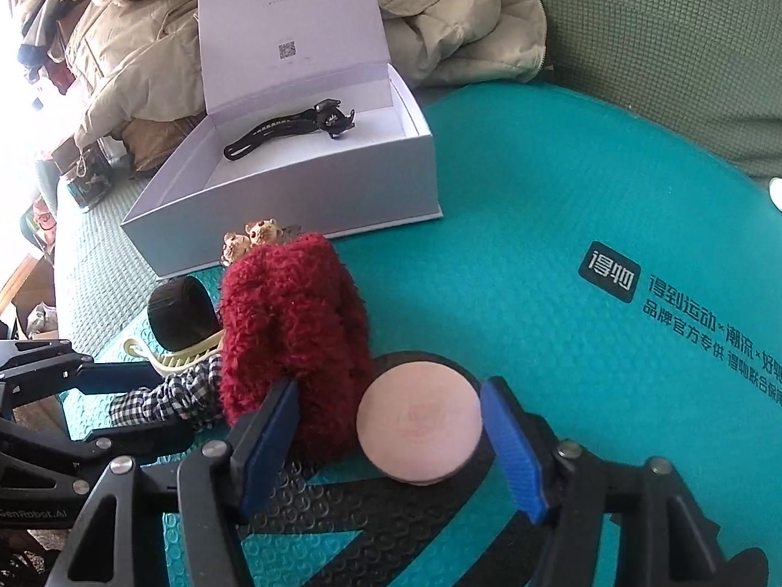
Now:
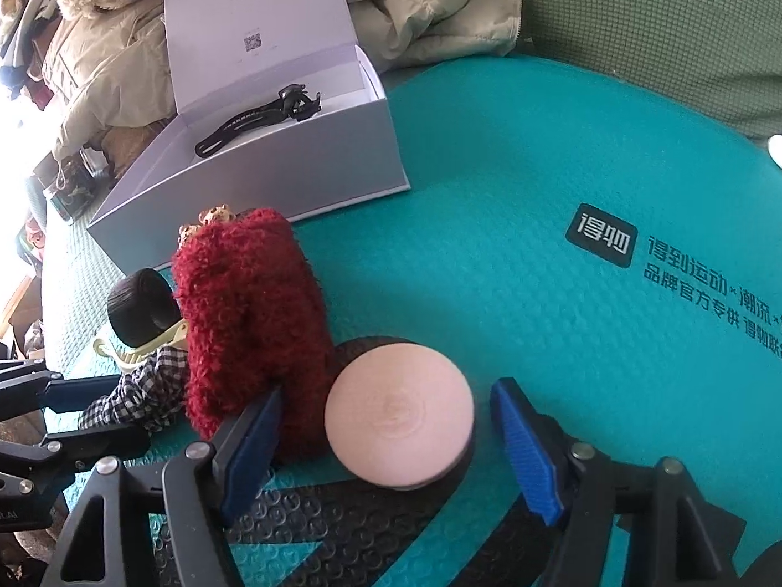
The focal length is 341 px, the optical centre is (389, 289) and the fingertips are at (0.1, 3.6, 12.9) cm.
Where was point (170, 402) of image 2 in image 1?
[216, 408]
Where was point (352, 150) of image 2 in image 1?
[393, 178]
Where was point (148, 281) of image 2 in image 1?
[191, 290]
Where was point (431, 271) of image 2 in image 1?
[459, 295]
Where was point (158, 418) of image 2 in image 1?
[201, 421]
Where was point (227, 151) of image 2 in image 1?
[271, 168]
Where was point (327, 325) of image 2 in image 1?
[365, 340]
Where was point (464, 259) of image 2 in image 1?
[489, 285]
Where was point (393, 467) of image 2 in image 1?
[414, 465]
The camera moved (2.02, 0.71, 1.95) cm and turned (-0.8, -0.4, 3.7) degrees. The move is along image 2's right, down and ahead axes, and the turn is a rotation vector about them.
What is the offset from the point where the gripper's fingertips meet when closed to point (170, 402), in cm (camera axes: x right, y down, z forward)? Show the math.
In image 1: (216, 408)
Lens distortion: too large to triangulate
Depth ≈ 12.3 cm
Right of the camera ≈ -9.8 cm
Down from the camera ≈ 5.1 cm
From the fingertips = (right, down, depth) - fingertips = (-9.8, 5.1, 12.3) - (0.1, 3.6, 12.9) = (-9.9, 1.5, -0.6) cm
Between the fingers? no
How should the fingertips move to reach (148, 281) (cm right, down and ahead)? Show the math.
In image 1: (191, 290)
Lens distortion: too large to triangulate
Depth ≈ 14.8 cm
Right of the camera ≈ -12.9 cm
Down from the camera ≈ -0.4 cm
From the fingertips = (right, down, depth) - fingertips = (-12.9, -0.4, 14.8) - (0.1, 3.6, 12.9) = (-13.0, -4.0, 1.9) cm
Between the fingers? no
